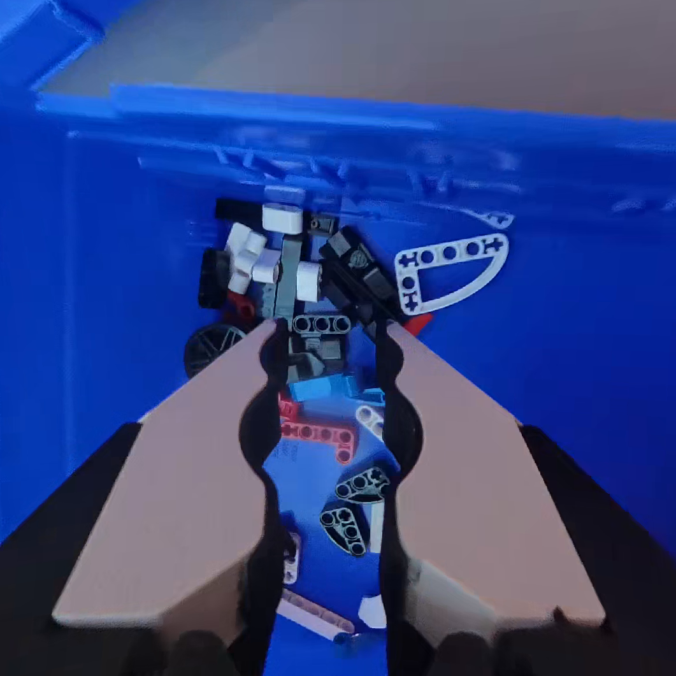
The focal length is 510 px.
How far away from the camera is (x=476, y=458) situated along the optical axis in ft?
0.28

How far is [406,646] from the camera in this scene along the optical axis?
0.20 meters

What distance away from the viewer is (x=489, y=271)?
0.602 ft

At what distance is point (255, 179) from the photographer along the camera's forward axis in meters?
0.15

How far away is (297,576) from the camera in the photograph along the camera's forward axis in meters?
0.22

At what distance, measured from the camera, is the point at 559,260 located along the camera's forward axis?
0.18m

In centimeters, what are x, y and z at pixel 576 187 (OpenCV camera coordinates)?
(5.2, -3.2, 11.5)

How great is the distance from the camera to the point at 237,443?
0.291 ft

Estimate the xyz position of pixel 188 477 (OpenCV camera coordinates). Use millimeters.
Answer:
(-24, 23, 82)

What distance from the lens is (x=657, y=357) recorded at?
18.0 centimetres

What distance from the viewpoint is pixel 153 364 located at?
18.2 cm
